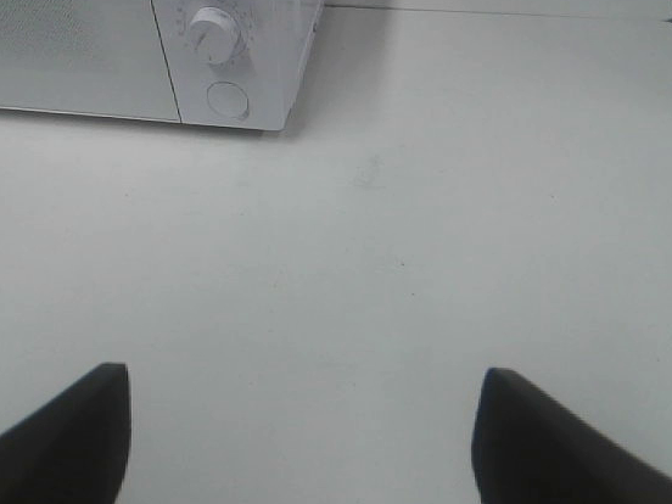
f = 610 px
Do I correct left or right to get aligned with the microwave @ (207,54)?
left

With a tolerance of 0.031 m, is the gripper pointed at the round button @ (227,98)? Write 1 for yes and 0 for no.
0

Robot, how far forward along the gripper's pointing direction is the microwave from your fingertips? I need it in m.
0.376 m

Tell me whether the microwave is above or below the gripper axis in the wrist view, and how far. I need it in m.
up 0.047 m

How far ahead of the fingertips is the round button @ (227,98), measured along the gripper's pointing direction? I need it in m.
0.413 m

